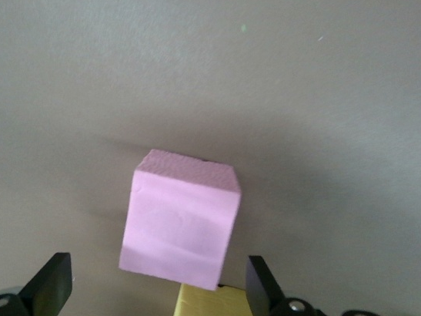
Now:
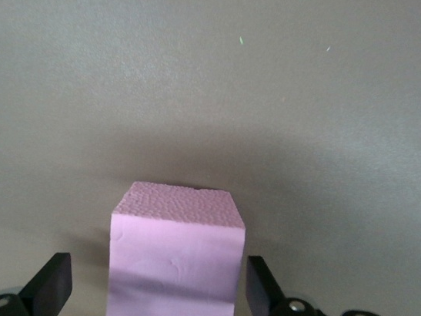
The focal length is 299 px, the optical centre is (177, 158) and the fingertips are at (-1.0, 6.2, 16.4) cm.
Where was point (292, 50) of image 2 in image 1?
[288, 38]
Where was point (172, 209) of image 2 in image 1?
[182, 172]
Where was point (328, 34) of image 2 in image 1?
[322, 24]
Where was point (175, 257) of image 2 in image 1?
[182, 210]
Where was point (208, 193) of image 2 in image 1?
[214, 165]
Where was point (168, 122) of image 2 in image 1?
[176, 97]
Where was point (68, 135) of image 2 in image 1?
[91, 104]
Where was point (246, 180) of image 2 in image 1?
[247, 156]
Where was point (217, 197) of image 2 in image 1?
[221, 169]
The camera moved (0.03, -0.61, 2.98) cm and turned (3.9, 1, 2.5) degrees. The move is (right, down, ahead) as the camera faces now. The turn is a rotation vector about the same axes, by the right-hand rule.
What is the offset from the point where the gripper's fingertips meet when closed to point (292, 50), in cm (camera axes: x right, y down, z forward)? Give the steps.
Match in image 1: (288, 38)
Lens distortion: small
With the camera's turn undone = (288, 38) rotated by (-3.9, -1, -2.5) degrees = (275, 57)
Disparity in x = 275 - 292 = -17 px
Pixels from centre = 275 - 177 = 98 px
Depth = (focal length · move right - pixels from centre · move ahead) / disparity = (299 · 0.03 - 98 · 2.98) / (-17) = (8.97 - 292.04) / (-17) = -283.07 / (-17) = 16.7 cm
Right of the camera = (x - centre x) · depth / focal length = (292 - 177) · 16.7 / 299 = 6.4 cm
Down from the camera = (y - centre y) · depth / focal length = (50 - 158) · 16.7 / 299 = -6.0 cm
From the fingertips = (right, down, depth) - fingertips = (6.4, -6.0, 16.7) - (-1.0, 6.2, 16.4) = (7.4, -12.2, 0.3) cm
Would closing now pinch that exact spot? no
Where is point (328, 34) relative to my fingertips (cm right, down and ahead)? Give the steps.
Match in image 1: (322, 24)
Lens distortion: small
With the camera's turn undone = (322, 24) rotated by (-3.9, -1, -2.5) degrees = (306, 43)
Disparity in x = 306 - 328 = -22 px
Pixels from centre = 306 - 177 = 129 px
Depth = (focal length · move right - pixels from centre · move ahead) / disparity = (299 · 0.03 - 129 · 2.98) / (-22) = (8.97 - 384.42) / (-22) = -375.45 / (-22) = 17.1 cm
Right of the camera = (x - centre x) · depth / focal length = (328 - 177) · 17.1 / 299 = 8.6 cm
Down from the camera = (y - centre y) · depth / focal length = (34 - 158) · 17.1 / 299 = -7.1 cm
From the fingertips = (right, down, depth) - fingertips = (8.6, -7.1, 17.1) - (-1.0, 6.2, 16.4) = (9.6, -13.3, 0.7) cm
Would closing now pinch that exact spot? no
